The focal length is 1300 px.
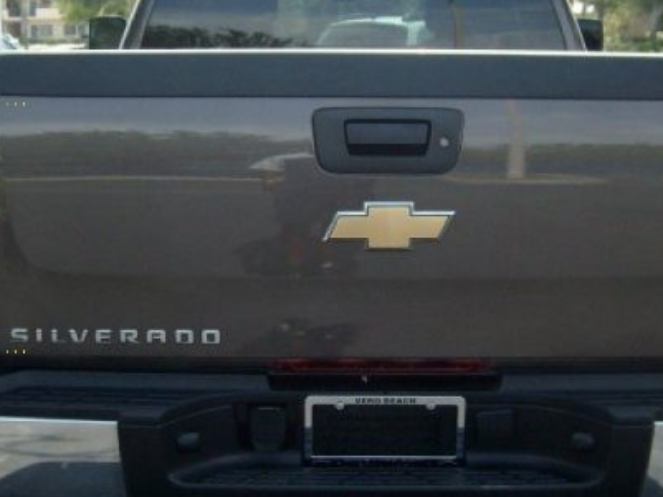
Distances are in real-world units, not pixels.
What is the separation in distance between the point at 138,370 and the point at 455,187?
864 millimetres

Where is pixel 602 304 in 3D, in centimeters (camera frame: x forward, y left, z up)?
(304, -63, -13)

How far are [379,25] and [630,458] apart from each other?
8.22ft

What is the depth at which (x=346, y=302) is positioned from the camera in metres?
3.01

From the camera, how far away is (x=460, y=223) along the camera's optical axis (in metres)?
2.98

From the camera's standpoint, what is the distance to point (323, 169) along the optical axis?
9.68 ft

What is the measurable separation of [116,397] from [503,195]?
101cm

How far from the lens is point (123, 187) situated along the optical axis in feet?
9.75

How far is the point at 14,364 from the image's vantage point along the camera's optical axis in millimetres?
3070

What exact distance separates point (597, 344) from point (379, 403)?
1.75 feet

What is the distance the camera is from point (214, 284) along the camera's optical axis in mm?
3010

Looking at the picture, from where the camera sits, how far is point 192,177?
2.97 meters

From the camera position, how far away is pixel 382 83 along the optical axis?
298cm

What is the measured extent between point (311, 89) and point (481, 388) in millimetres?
814

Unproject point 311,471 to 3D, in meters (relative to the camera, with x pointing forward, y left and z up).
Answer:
(3.04, 0.05, -0.52)

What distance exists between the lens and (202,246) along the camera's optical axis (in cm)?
299

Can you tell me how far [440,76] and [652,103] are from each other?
19.2 inches

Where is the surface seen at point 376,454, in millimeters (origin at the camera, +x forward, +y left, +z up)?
(3069, -106, -489)
